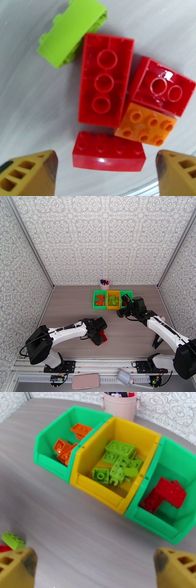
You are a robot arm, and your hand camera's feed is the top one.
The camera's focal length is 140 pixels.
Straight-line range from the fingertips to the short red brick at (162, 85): 68 mm.
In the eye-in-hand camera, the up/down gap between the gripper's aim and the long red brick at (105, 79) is 50 mm up.
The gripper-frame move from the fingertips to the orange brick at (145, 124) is 31 mm right, 17 mm up and 21 mm forward.
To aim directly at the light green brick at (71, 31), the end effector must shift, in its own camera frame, up.
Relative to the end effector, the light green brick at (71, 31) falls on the left.
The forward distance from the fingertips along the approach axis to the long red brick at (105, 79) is 29 mm.
